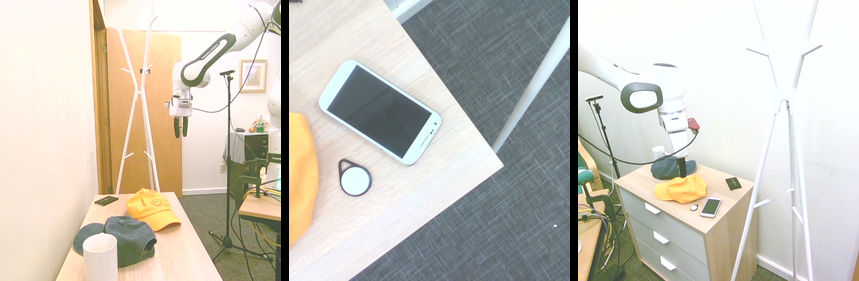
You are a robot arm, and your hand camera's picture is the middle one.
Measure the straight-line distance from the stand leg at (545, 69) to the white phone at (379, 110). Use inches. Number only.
9.9
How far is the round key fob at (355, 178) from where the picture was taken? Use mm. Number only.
475
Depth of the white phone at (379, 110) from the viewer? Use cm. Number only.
47.2
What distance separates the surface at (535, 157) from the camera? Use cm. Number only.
120.3
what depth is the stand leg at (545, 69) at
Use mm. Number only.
557
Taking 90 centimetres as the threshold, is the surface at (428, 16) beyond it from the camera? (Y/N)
Y
